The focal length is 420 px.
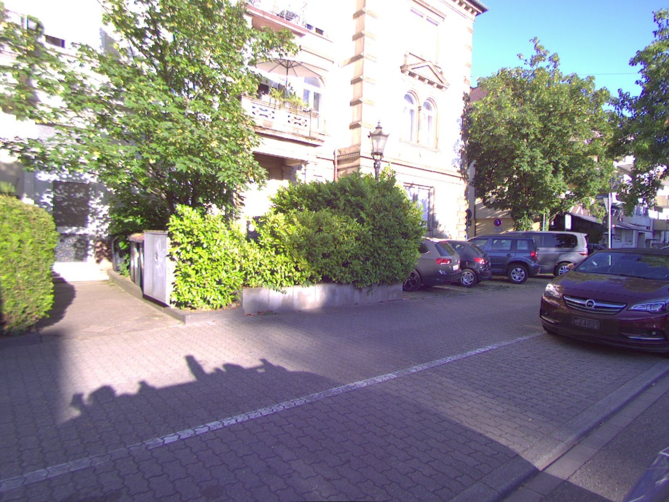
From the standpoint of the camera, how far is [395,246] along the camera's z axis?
8899mm

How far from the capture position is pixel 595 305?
5605 millimetres

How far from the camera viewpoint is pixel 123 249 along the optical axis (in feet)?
34.0

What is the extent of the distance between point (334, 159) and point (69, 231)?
1018cm

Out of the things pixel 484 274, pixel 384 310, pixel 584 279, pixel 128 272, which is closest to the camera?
pixel 584 279

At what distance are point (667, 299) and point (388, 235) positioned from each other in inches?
189

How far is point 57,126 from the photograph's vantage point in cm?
622

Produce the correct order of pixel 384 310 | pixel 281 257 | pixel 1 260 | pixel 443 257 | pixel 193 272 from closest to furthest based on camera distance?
pixel 1 260 < pixel 193 272 < pixel 281 257 < pixel 384 310 < pixel 443 257

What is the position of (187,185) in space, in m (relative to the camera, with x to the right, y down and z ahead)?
(-2.68, -1.15, 7.59)

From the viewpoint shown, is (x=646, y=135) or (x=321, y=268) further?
(x=646, y=135)

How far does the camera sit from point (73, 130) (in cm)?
629

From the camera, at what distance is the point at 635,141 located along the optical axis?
1010 cm

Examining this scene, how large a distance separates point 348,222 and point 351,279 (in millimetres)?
1164

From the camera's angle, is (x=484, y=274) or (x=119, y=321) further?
(x=484, y=274)

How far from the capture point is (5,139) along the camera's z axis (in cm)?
806

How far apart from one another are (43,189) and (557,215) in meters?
27.7

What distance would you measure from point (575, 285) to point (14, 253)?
7336 mm

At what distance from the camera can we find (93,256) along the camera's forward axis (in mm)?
11018

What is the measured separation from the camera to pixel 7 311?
486 centimetres

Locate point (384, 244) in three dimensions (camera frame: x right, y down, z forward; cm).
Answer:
(105, -14, 867)

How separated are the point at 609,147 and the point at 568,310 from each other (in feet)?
28.2

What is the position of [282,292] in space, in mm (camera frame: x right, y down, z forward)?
(-938, 717, 7530)

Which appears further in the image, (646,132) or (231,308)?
(646,132)
